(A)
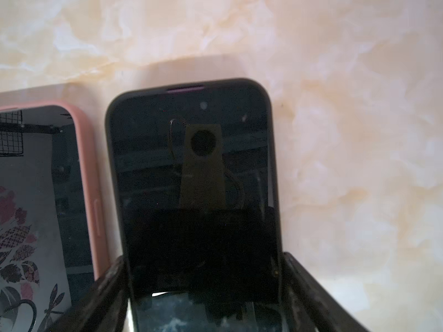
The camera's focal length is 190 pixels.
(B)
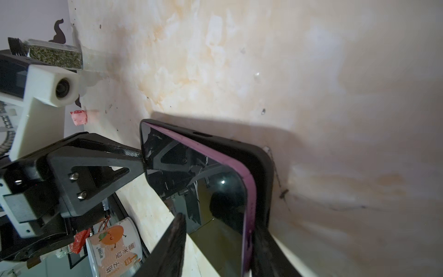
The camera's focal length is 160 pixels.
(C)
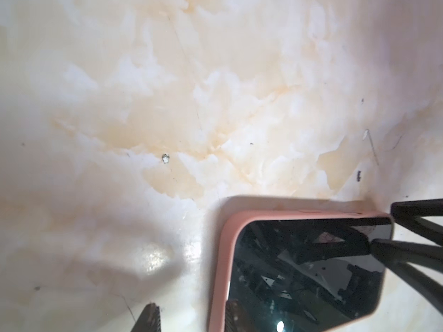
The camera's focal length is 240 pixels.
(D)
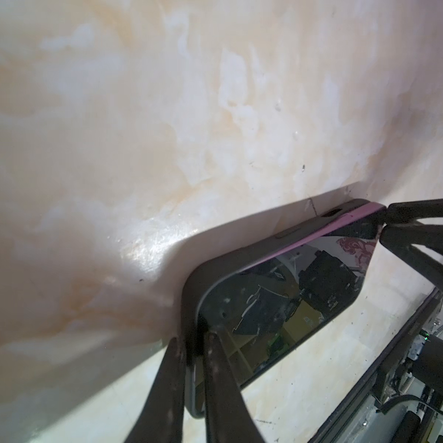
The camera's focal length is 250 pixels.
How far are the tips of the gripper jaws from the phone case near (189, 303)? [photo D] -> The fingertips are 0.8 inches from the phone case near (189, 303).
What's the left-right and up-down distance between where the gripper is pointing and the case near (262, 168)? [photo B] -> Adjust 1.1 inches to the right and 1.3 inches up.
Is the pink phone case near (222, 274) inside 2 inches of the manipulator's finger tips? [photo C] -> Yes
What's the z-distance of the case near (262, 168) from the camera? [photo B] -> Roughly 3.3 inches from the viewpoint.
